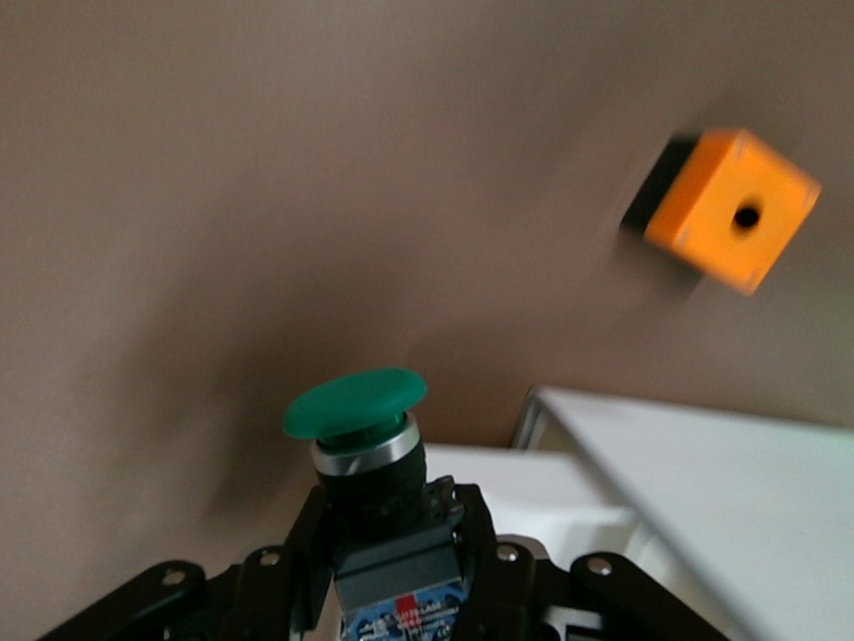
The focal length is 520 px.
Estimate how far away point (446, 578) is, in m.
0.130
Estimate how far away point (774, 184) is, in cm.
31.7
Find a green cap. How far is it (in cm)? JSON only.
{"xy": [354, 410], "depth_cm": 12.9}
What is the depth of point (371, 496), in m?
0.128
